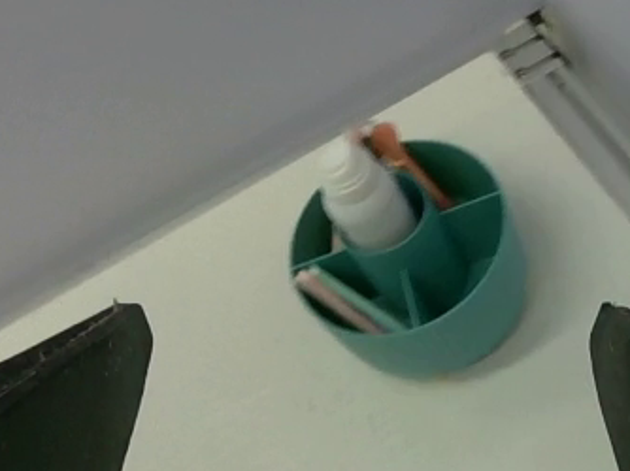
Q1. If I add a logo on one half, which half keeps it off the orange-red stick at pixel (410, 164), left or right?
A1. Left

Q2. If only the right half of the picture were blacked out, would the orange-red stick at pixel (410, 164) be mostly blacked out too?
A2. Yes

